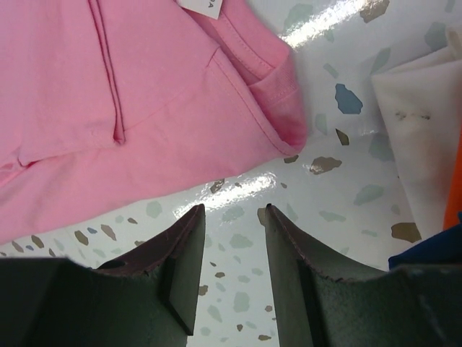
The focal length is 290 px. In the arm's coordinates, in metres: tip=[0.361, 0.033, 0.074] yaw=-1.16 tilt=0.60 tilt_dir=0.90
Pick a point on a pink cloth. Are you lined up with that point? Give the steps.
Pink cloth: at (140, 99)
Spot straight below the gripper: (262, 173)
Offset right in the image ≈ -0.094 m
Offset up in the image ≈ 0.050 m
Image right, in the arm's axes = (cos(yaw), sin(yaw)) = (cos(-1.16), sin(-1.16)) = (0.399, -0.917)
Image up, in the arm's axes = (-sin(yaw), cos(yaw)) = (0.917, 0.399)
Move = offset right × image right + offset up × image up = -0.094 × (0.399, -0.917) + 0.050 × (0.917, 0.399) = (0.008, 0.106) m
New position = tip + move = (0.361, 0.033) + (0.008, 0.106) = (0.369, 0.139) m
Distance to move = √(0.008² + 0.106²) = 0.106 m
Lined up (within 0.02 m)? 0.106 ≥ 0.02, so no
